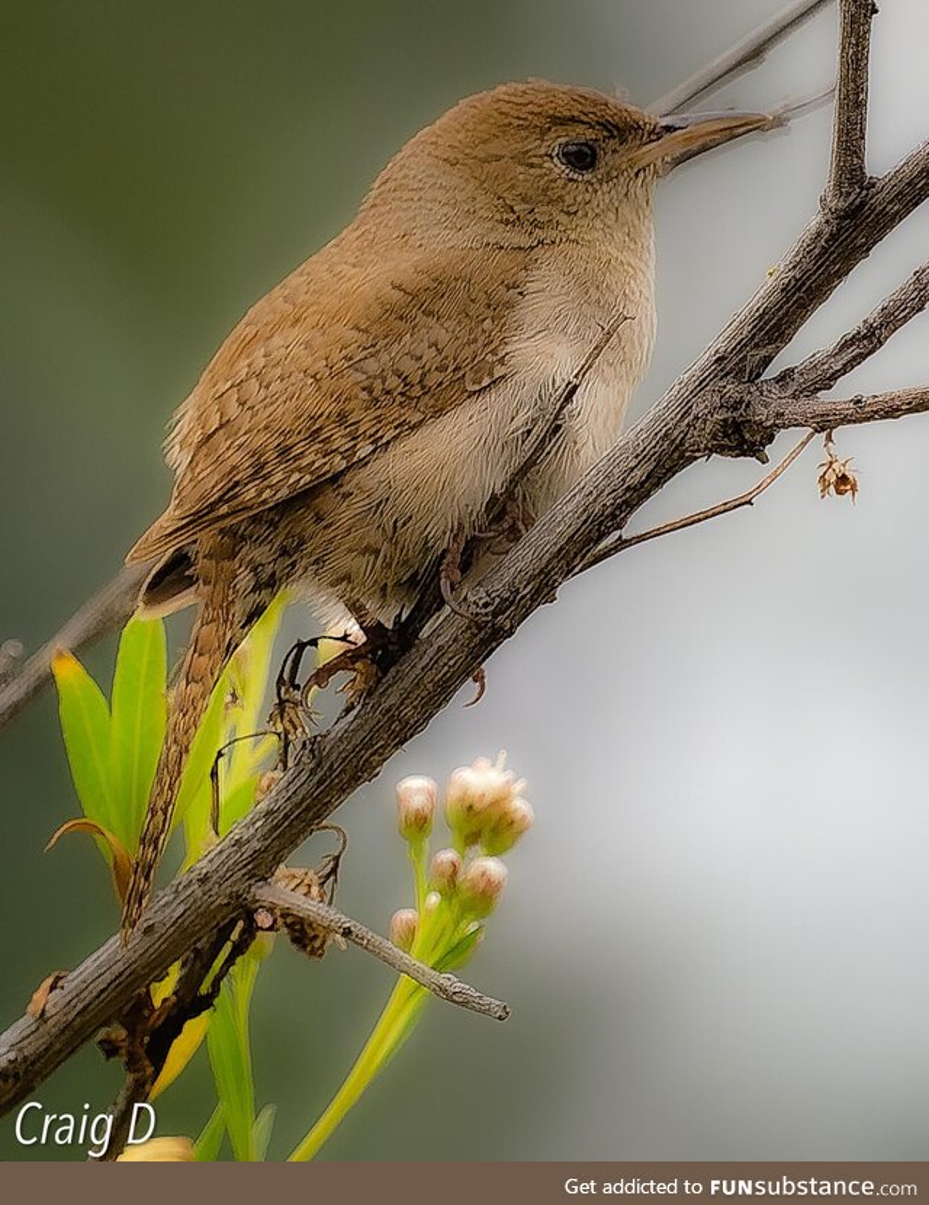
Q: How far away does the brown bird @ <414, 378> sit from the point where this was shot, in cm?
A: 27.5 cm
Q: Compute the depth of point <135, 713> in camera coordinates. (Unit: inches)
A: 9.8 in
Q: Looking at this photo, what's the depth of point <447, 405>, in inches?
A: 10.8 in
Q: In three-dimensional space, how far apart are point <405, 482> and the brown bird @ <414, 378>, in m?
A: 0.013 m
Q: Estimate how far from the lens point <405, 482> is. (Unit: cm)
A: 27.2 cm
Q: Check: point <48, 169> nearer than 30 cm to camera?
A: no
